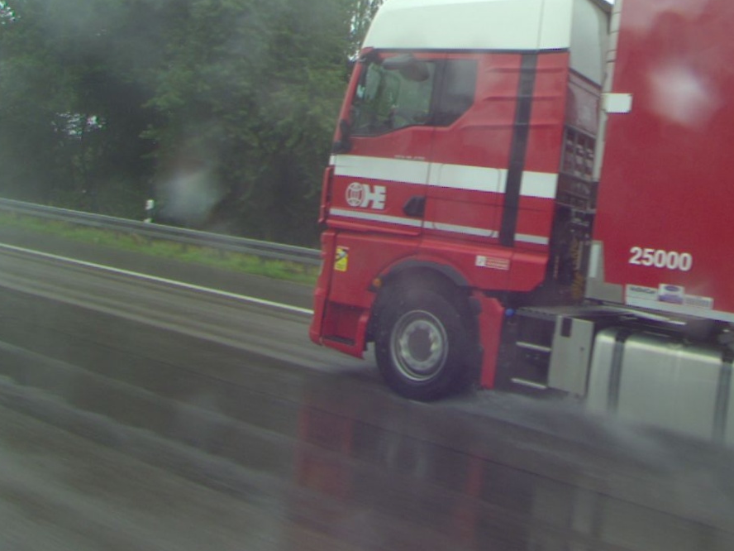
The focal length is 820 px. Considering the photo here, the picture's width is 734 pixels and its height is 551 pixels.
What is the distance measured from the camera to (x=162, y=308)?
11167 mm

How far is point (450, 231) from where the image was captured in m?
7.04

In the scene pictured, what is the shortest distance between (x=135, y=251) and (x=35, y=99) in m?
14.6

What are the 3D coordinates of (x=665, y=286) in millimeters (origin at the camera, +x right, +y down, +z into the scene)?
(2181, 84, 5762)

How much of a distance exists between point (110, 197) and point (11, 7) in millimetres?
8129

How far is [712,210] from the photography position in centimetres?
564

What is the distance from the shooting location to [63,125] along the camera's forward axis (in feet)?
112

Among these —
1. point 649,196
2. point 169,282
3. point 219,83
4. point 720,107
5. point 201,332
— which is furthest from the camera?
point 219,83

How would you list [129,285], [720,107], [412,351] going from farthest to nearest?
[129,285] > [412,351] > [720,107]

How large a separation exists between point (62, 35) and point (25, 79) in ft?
7.99

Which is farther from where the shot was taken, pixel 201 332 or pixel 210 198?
pixel 210 198

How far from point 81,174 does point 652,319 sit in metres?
37.7

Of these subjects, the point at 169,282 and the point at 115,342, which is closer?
the point at 115,342

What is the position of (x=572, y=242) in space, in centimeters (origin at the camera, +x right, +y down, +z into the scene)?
(163, -25, 632)

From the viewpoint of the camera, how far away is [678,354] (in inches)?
227

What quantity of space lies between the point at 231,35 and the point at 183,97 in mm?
2696

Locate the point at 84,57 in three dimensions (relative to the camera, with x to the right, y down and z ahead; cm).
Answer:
(-1076, -810, 3230)

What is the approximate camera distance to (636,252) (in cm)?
598

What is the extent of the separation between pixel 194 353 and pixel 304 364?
105 centimetres

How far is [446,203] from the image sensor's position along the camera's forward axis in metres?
7.12

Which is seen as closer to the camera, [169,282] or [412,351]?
[412,351]

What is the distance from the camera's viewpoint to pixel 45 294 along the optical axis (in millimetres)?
11192

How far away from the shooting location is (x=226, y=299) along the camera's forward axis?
13.3 metres
